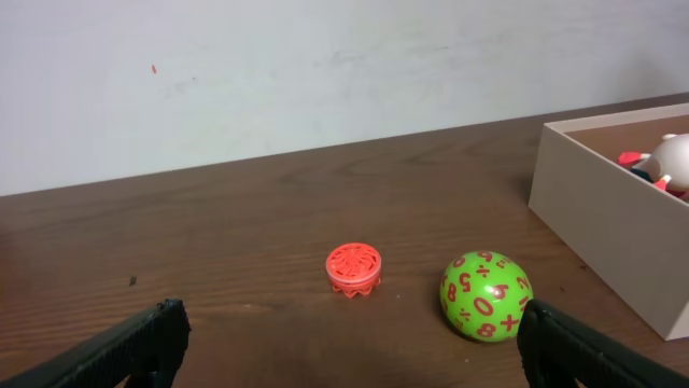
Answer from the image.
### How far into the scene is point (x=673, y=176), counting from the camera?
0.306 m

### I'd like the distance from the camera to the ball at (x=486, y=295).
0.234 m

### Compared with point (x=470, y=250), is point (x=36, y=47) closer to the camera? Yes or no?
No

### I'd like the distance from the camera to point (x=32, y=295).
0.368 m

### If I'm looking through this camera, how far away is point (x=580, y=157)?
0.304 m

